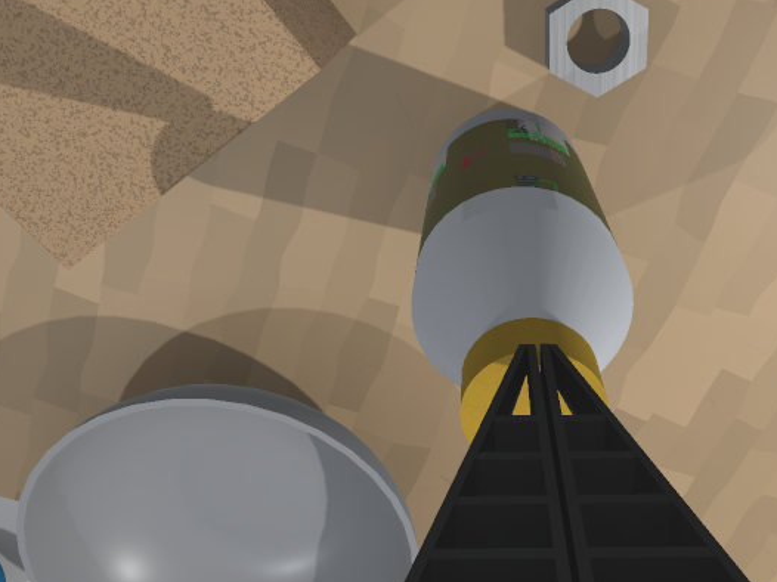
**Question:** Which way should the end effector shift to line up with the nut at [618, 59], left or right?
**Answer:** right

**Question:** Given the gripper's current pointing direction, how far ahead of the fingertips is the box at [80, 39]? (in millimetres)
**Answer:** ~75 millimetres

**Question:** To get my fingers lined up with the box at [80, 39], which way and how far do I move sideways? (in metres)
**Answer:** left by 0.115 metres

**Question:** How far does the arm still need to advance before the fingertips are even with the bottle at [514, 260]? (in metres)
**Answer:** ~0.031 metres

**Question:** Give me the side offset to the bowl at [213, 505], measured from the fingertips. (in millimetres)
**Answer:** left by 133 millimetres

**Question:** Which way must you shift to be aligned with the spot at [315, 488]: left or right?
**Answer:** left

